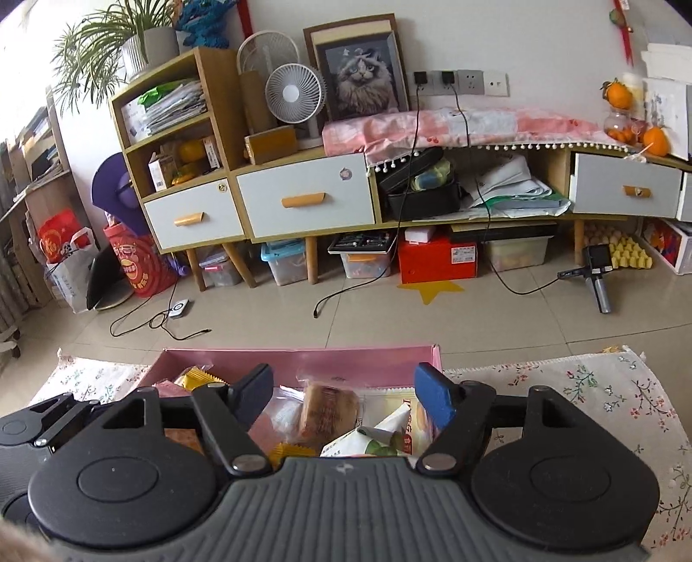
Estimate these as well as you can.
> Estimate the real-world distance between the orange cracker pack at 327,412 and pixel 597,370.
Approximately 23.6 centimeters
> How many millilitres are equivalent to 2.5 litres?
2,500 millilitres
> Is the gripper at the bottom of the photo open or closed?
The gripper is open, with its two fingers apart.
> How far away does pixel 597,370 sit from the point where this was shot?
Approximately 21.1 centimeters
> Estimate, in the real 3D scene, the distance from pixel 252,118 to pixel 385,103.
Approximately 41.1 centimeters
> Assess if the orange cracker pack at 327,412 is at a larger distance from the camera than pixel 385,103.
No
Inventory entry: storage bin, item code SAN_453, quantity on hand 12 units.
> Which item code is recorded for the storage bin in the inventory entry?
SAN_453
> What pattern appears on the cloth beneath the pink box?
The cloth has a pattern of small flowers and leafy sprigs on a pale background.
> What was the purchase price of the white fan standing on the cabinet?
The photo cannot show that.
